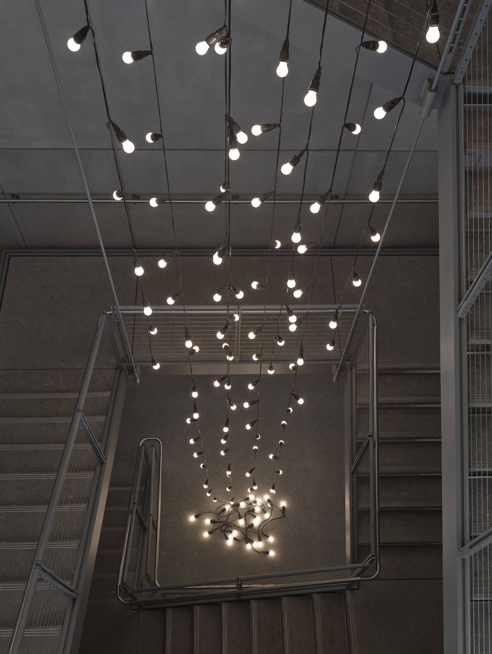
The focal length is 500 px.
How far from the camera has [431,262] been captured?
7359mm

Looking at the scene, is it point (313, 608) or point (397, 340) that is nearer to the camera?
point (313, 608)

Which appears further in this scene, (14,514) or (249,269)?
(249,269)

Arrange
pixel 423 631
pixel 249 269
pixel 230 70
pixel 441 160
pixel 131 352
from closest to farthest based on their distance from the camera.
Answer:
pixel 230 70
pixel 441 160
pixel 423 631
pixel 131 352
pixel 249 269

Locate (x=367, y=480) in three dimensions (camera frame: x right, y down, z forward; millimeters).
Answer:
(1325, 1667, 5457)

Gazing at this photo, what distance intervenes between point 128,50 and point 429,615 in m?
6.31

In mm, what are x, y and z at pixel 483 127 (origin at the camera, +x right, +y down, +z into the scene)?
(1586, -1333, 3350)

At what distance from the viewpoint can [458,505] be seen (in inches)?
119

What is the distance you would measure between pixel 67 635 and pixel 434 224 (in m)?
6.50

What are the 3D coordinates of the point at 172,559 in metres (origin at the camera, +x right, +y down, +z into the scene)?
(-1.15, 3.66, 7.87)

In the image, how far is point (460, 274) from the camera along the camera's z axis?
3223 millimetres

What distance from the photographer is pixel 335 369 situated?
6.04 m

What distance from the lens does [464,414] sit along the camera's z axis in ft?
10.1

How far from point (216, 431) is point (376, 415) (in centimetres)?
440

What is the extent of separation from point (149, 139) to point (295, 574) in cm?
406

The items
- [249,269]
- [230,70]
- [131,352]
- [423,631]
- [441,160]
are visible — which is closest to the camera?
[230,70]

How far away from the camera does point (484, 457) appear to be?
3070mm

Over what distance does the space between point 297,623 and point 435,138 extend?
5548 millimetres

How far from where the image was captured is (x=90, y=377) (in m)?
4.41

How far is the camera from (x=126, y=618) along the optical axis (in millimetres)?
5316

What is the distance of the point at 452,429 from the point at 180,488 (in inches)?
238

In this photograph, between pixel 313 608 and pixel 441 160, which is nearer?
pixel 441 160

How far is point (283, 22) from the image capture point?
154 inches
